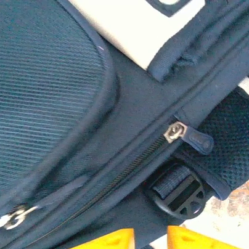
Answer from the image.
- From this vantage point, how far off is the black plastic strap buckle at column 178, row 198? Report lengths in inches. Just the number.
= 6.1
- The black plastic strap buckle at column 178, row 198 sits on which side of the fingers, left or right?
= right
